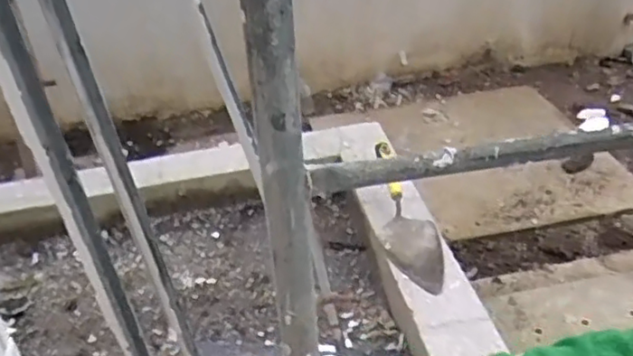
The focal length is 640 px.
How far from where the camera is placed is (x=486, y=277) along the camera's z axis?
1.809 metres

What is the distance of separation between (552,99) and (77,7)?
1946mm

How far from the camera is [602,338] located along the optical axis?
39.4 centimetres

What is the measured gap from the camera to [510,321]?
1.659 metres

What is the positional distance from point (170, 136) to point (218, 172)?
4.654 feet

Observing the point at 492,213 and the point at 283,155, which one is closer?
the point at 283,155

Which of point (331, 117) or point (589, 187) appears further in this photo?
point (331, 117)

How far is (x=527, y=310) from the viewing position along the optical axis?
1.695 m

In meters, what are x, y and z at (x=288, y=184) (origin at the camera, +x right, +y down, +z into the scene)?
(-0.026, 0.006, 0.592)

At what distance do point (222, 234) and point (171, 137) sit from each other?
1.495 metres

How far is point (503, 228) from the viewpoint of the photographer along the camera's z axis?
6.710 ft

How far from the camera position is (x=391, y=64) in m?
2.860

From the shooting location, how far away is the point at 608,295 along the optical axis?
5.848ft

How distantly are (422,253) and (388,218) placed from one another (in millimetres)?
118

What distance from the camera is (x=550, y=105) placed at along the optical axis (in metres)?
2.637

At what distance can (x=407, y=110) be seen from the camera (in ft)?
8.690

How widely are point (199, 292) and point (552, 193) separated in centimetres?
134.6

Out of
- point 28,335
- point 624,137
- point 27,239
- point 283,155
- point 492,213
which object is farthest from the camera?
point 492,213

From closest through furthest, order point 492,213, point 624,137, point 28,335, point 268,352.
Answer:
1. point 624,137
2. point 268,352
3. point 28,335
4. point 492,213

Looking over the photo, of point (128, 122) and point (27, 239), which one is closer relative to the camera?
point (27, 239)

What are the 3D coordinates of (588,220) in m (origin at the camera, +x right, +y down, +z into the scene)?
(0.866, 0.137, 2.054)

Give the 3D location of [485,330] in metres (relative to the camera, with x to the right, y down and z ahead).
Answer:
(0.252, 0.227, 0.961)

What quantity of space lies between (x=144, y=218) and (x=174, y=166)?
0.608 metres
